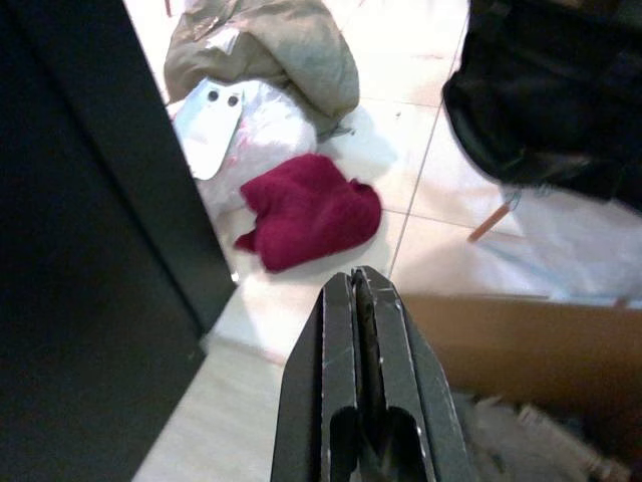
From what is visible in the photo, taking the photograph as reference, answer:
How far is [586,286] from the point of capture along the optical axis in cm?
77.0

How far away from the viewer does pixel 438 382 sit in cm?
7.2

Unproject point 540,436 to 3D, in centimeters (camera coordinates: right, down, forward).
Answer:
(33.5, 31.1, 64.0)

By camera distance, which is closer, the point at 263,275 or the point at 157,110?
the point at 157,110

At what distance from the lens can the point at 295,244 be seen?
0.982m

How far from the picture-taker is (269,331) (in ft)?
3.064

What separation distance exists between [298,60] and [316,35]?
10.0 centimetres

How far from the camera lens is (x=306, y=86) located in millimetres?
1154

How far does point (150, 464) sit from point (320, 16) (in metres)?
1.194

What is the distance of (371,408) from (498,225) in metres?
1.126

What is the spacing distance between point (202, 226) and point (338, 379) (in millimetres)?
756

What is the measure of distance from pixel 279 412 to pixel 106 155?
0.551 m

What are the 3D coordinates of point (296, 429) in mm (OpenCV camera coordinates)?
(-5, 31, 66)

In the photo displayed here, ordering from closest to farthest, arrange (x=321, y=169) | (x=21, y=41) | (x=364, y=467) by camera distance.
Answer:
(x=364, y=467) → (x=21, y=41) → (x=321, y=169)

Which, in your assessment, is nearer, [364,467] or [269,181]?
[364,467]

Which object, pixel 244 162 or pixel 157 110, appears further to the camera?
pixel 244 162

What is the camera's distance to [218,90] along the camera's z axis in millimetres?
1052

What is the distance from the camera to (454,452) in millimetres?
62

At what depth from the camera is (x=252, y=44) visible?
1078mm

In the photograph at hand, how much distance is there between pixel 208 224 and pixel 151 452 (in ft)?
1.494

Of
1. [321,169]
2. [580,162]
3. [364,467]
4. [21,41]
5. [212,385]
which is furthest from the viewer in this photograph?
[321,169]

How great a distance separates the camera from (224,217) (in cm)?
111.5

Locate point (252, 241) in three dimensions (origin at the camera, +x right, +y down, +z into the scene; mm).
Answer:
(-196, 6, 1062)
